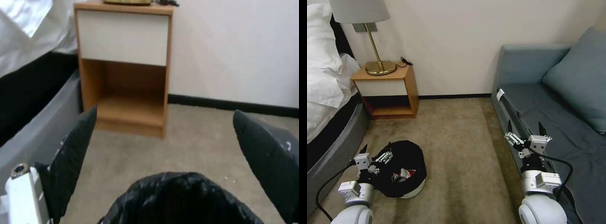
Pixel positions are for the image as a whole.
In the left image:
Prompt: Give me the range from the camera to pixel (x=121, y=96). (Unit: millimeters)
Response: Around 1011 millimeters.

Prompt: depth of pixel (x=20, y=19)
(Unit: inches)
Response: Roughly 17 inches from the viewpoint.

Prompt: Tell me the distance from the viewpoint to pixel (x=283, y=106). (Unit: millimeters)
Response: That's 1040 millimeters.

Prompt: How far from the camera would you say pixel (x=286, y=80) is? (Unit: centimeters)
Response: 99 centimeters, roughly.

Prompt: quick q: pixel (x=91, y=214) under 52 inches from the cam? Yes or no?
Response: yes

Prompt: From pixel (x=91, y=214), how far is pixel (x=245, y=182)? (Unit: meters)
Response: Just about 0.57 meters.

